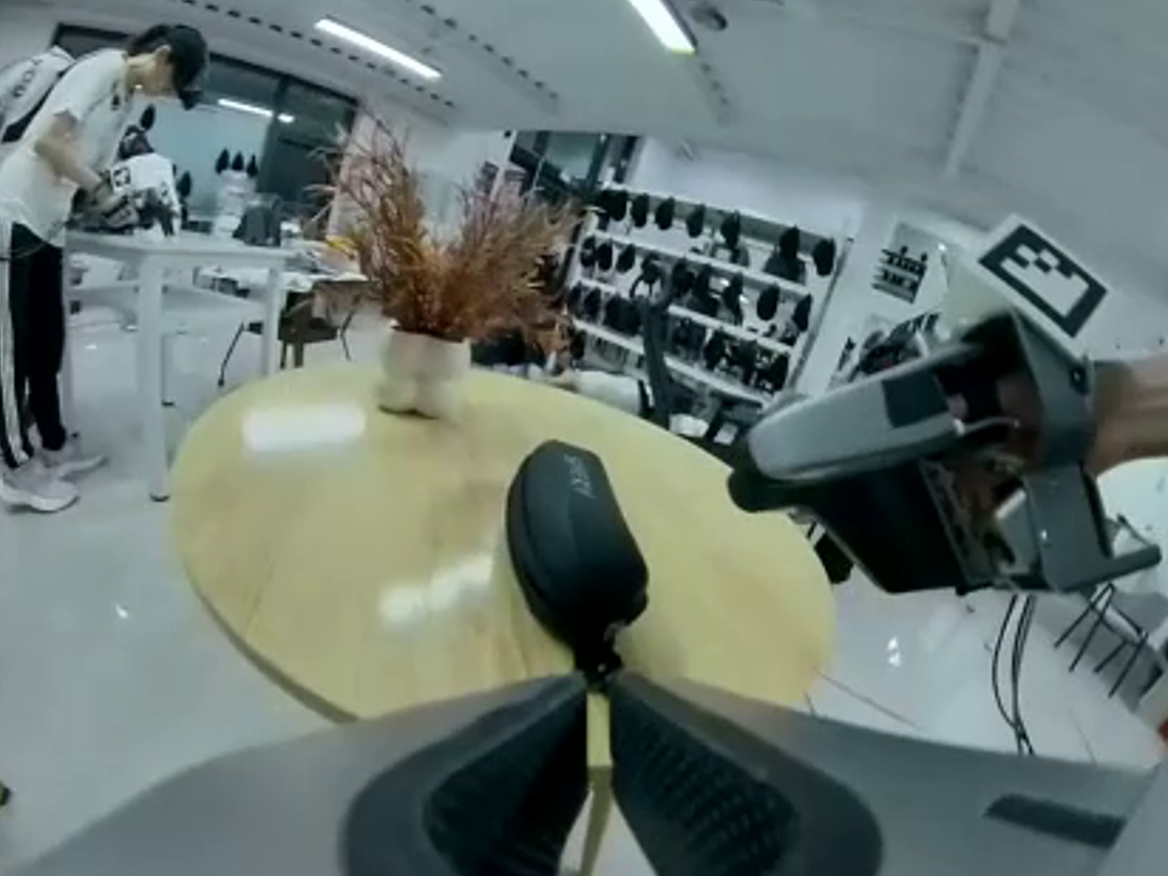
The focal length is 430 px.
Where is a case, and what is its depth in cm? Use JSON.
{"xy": [574, 542], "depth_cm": 20.1}
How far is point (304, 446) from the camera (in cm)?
28.2
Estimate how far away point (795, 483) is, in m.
0.15
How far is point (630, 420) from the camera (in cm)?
64.5
